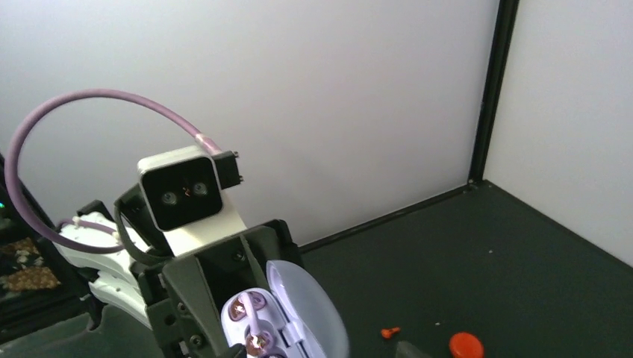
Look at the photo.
**Question:** How far is the spot at pixel (411, 200) from where the picture was taken in centimetres? A rough figure will do.
**Answer:** 92 cm

**Question:** The spot at pixel (193, 331) and the spot at pixel (457, 130): which of them is farther from the lens?
**Answer:** the spot at pixel (457, 130)

**Question:** Quick one: the spot at pixel (392, 260) nearer the lens than the spot at pixel (385, 173)?
**Answer:** yep

**Question:** Distance of the spot at pixel (317, 240) from camera < 100 cm?
**Answer:** yep

**Question:** distance camera the spot at pixel (360, 150)
Use centimetres. A rough figure will do.
**Answer:** 77 cm

**Question:** So how far is the spot at pixel (317, 240) from the spot at pixel (392, 260) in centimetres? A rough figure will do.
**Answer:** 19 cm

